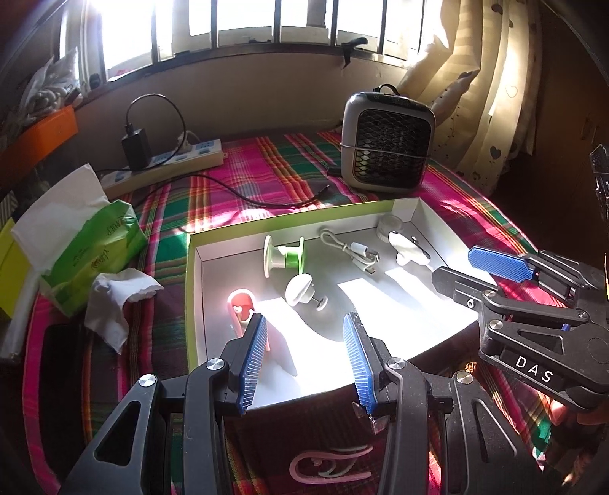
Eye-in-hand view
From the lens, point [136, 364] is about 14 centimetres away.
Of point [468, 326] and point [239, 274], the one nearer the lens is point [468, 326].
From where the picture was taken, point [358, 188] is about 30 centimetres away.
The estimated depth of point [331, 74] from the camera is 44 centimetres.
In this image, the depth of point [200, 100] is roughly 39 centimetres.
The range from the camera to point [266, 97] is 44 centimetres.
